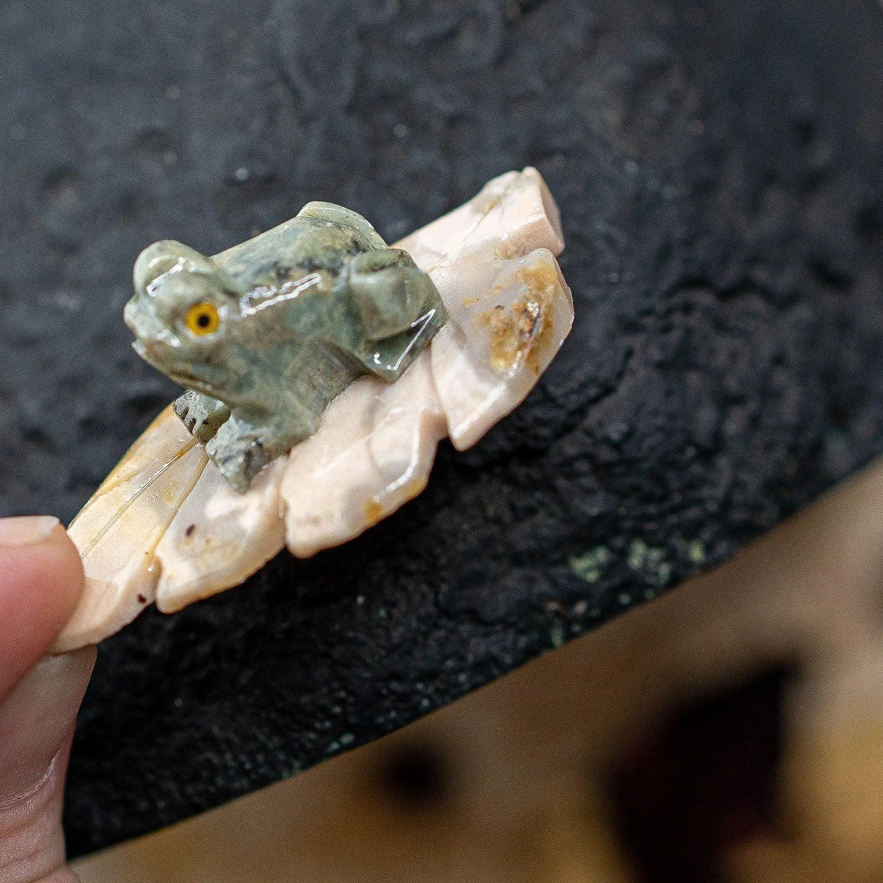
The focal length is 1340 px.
As the crow flies, the carved lily pad at (x=355, y=434) to the green frog carving at (x=278, y=329) is 12 mm.
The width across the green frog carving works out to 19 mm.
End to end, the carved lily pad spans about 61 mm.
